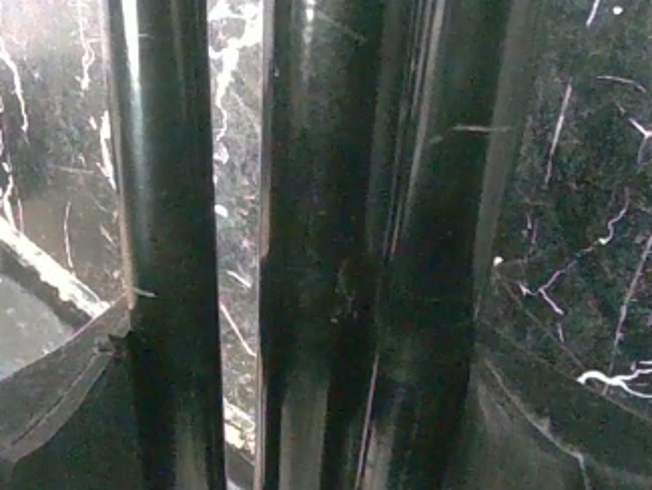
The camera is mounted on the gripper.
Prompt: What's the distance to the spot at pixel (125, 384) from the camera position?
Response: 10.1 cm.

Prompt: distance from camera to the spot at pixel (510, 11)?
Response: 8.0 cm.

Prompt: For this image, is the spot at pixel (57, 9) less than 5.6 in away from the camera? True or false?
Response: False.

